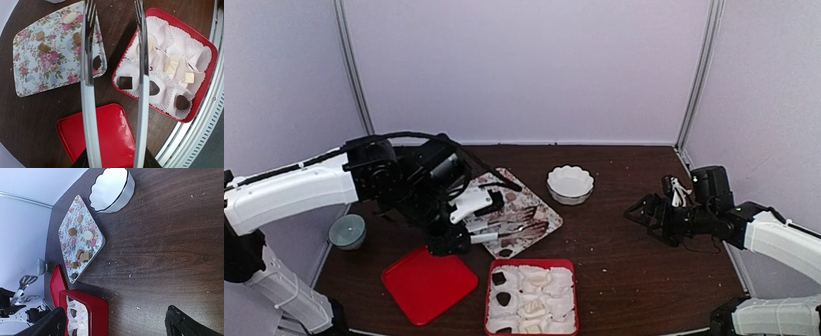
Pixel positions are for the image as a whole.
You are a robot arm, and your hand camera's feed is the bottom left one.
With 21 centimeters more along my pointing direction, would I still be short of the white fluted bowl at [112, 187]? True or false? true
